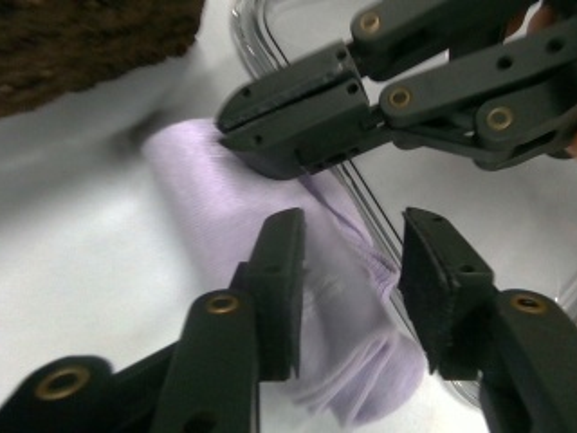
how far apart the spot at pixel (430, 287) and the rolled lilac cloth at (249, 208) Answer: Approximately 0.049 m.
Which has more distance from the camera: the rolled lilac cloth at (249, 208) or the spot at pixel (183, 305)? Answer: The spot at pixel (183, 305).
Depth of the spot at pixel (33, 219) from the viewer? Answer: Approximately 0.117 m.
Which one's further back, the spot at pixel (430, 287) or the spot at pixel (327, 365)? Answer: The spot at pixel (327, 365).
